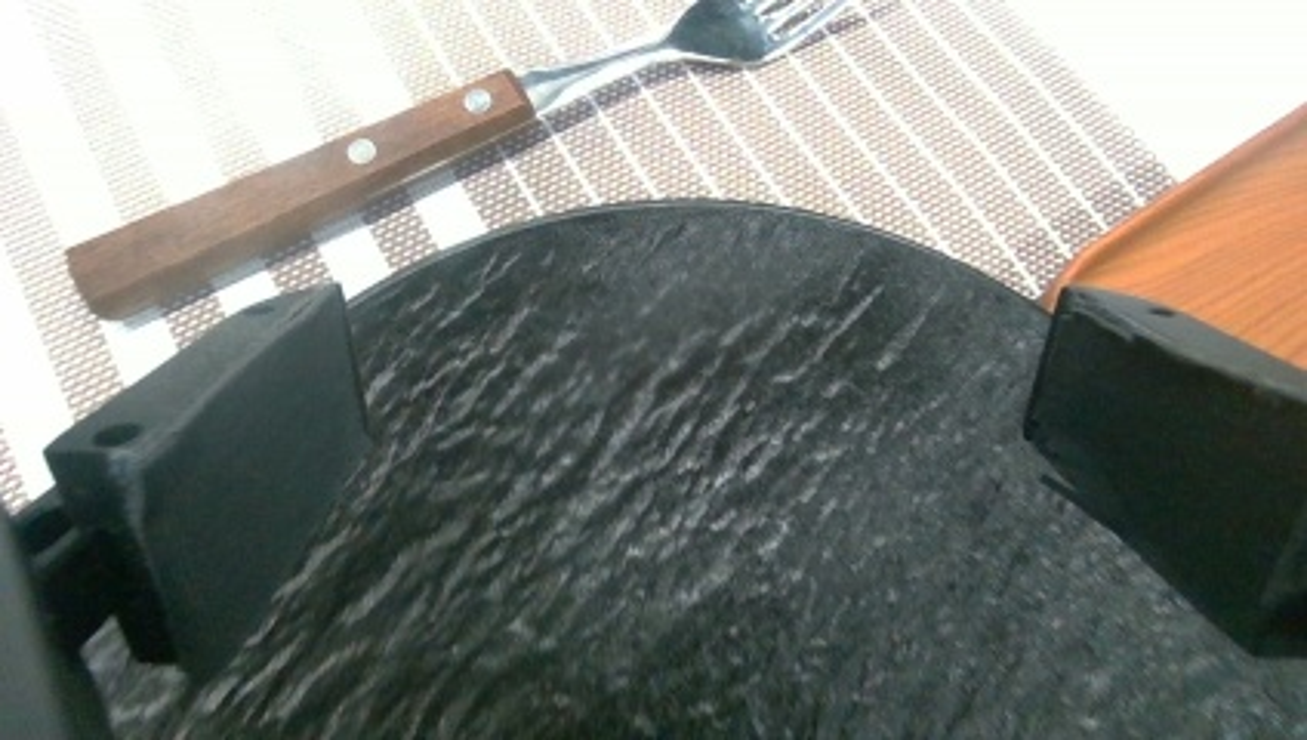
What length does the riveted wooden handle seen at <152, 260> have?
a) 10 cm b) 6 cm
a
